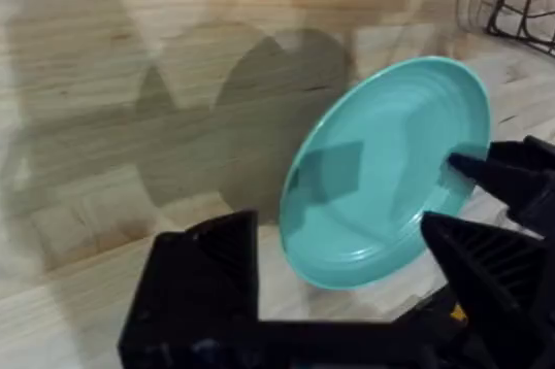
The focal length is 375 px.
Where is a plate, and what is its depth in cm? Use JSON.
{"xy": [383, 175], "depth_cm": 28.7}
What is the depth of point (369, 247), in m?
0.309
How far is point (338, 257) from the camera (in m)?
0.296
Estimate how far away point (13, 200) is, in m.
0.236
